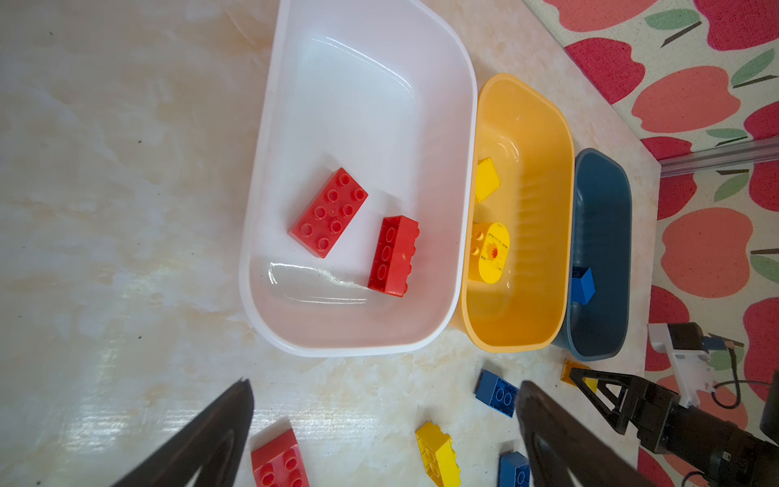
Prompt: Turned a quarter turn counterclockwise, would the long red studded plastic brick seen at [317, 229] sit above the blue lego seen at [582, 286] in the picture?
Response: no

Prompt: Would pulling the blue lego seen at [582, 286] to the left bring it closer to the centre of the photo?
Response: yes

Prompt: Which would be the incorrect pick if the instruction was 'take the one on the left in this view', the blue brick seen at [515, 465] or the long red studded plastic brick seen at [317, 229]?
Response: the blue brick

